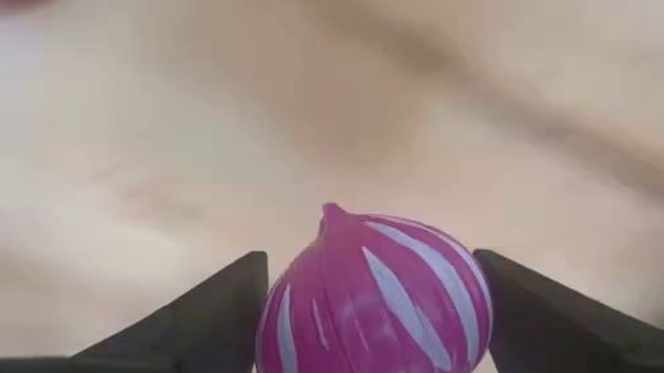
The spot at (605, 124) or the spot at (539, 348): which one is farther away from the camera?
the spot at (605, 124)
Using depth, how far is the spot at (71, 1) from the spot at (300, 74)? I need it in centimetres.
6 cm
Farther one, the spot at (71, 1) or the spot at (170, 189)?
the spot at (170, 189)
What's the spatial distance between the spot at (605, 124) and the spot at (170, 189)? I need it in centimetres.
15 cm
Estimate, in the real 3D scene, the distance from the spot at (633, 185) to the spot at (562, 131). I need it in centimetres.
4 cm
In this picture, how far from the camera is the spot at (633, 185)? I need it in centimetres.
15 cm
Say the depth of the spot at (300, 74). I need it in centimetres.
12 cm
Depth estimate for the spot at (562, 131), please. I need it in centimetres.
14 cm
